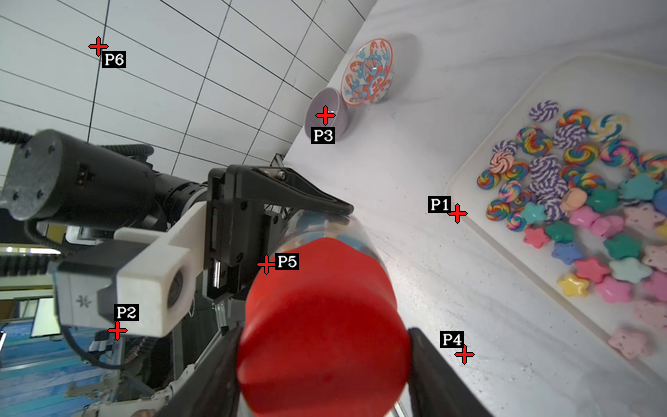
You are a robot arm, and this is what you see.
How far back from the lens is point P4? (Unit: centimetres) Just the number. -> 31.4
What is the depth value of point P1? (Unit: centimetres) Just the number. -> 34.3
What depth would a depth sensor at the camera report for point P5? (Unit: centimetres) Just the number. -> 10.5
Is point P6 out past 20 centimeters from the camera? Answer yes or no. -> yes
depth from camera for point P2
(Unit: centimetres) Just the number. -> 10.5
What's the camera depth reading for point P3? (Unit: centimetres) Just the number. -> 55.6
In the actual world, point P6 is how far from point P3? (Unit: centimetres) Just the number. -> 44.2
